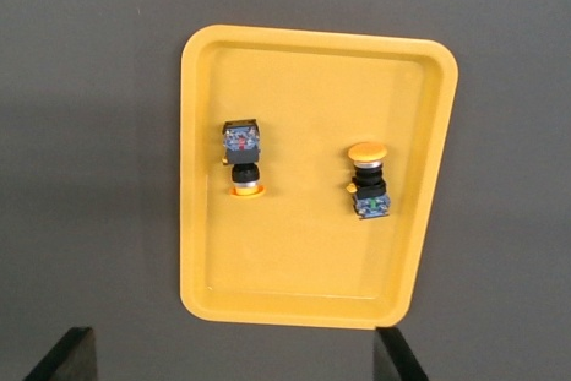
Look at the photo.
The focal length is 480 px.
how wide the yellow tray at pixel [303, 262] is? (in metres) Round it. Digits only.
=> 0.27
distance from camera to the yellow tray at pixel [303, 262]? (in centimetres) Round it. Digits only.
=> 56
